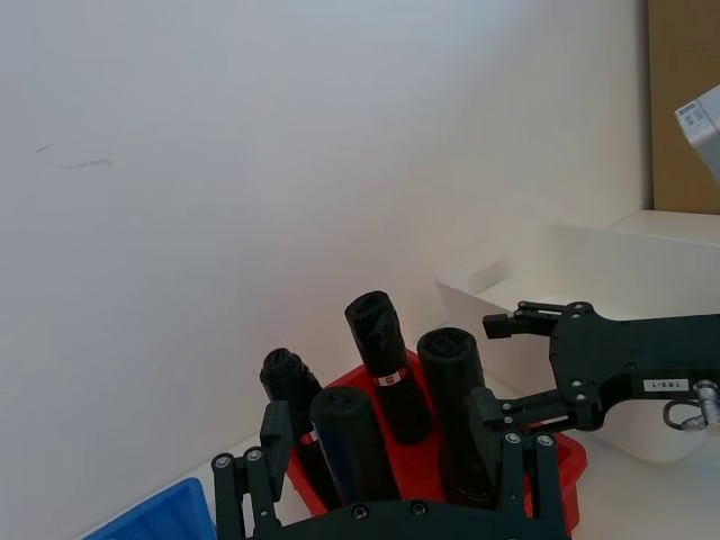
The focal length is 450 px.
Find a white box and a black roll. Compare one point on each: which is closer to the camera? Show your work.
White box: pixel (636, 276), depth ≈ 50.3 cm
Black roll: pixel (343, 419), depth ≈ 27.2 cm
Depths: 27.2 < 50.3
Answer: black roll
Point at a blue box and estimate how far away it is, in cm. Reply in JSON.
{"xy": [176, 514], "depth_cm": 38.9}
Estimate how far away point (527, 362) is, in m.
0.435
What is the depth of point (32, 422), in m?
0.424
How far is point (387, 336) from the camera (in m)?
0.399
